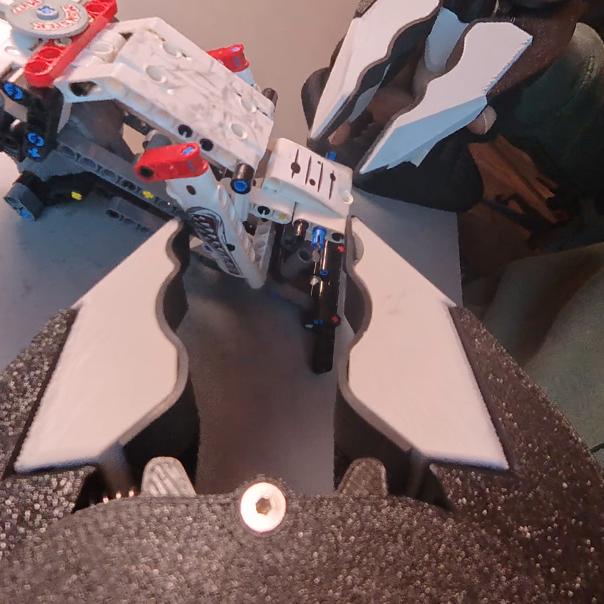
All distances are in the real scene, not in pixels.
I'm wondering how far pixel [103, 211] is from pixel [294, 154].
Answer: 0.10 metres
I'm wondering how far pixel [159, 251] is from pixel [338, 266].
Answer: 0.11 metres
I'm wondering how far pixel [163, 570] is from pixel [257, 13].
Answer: 0.40 metres
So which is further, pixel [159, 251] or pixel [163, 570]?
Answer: pixel [159, 251]
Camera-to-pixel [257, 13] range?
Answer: 0.32 metres
